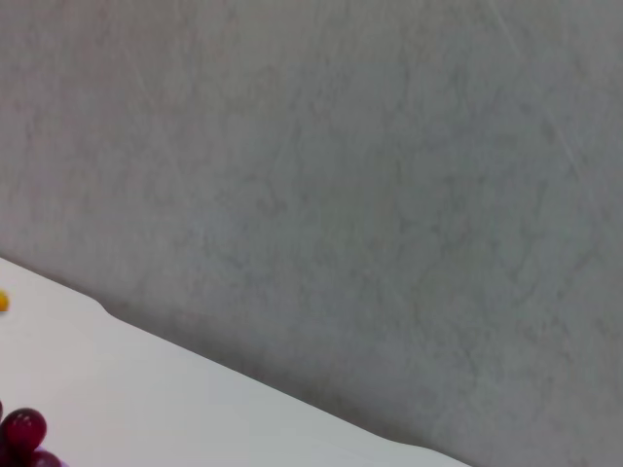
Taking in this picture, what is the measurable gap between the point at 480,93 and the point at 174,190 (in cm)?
33.1

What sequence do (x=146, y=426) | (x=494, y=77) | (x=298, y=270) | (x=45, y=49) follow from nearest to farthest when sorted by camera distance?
(x=146, y=426)
(x=494, y=77)
(x=298, y=270)
(x=45, y=49)

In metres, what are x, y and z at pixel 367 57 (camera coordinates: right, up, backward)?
(0.047, 0.167, -0.556)

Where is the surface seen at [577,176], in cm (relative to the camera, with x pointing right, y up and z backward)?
(21.9, 4.9, -50.1)

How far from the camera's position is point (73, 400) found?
1.490ft

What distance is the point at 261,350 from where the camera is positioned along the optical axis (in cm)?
62.0

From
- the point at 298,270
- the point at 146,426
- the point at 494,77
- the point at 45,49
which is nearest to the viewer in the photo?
the point at 146,426

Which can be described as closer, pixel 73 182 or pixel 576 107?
pixel 576 107

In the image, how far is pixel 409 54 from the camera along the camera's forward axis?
543 mm

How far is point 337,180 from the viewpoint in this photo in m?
0.576

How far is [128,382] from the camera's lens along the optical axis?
510 mm

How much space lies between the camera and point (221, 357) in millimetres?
638

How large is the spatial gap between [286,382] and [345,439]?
4.10 inches

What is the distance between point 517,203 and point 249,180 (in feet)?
0.863

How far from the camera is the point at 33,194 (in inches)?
28.04

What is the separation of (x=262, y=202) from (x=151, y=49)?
8.22 inches

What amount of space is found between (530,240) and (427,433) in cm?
20.6

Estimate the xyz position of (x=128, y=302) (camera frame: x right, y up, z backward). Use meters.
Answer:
(-0.215, -0.077, -0.675)

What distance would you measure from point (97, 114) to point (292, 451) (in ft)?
1.413

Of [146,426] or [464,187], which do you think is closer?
[146,426]

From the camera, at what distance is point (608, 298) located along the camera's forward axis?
0.500 meters

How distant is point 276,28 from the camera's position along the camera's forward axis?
58.5cm

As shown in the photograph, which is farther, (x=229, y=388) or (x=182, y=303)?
(x=182, y=303)
